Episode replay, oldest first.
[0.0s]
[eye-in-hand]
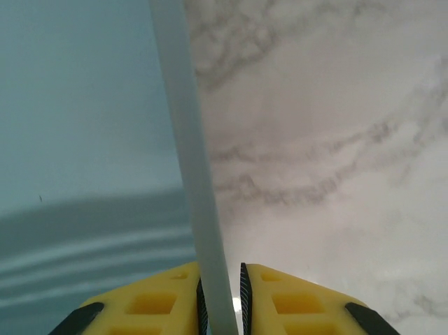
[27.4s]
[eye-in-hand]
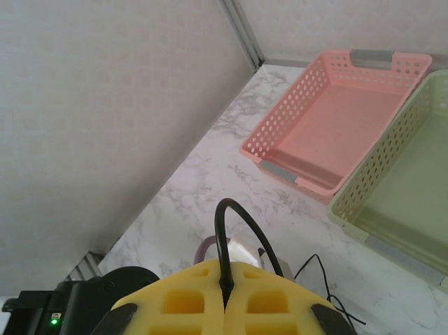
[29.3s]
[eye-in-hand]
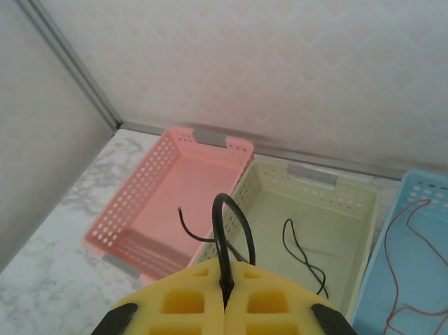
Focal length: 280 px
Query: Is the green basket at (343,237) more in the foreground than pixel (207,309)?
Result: no
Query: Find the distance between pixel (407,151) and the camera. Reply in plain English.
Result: From the lens, pixel (407,151) is about 18.8 inches away.
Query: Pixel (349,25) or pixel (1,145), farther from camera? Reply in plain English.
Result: Between pixel (349,25) and pixel (1,145), the more distant from the lens is pixel (1,145).
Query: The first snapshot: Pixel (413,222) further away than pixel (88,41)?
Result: yes
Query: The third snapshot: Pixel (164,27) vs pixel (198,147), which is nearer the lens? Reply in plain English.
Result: Of pixel (164,27) and pixel (198,147), the one in front from the camera's view is pixel (164,27).
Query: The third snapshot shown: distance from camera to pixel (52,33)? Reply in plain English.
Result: Measured from the camera, pixel (52,33) is 23.9 inches away.
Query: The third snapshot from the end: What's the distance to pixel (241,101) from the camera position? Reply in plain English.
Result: Along the camera's viewing axis, pixel (241,101) is 5.2 inches out.
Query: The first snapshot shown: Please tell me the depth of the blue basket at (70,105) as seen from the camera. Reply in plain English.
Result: The blue basket at (70,105) is at a depth of 5.0 inches.
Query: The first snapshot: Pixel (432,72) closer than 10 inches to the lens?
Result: yes
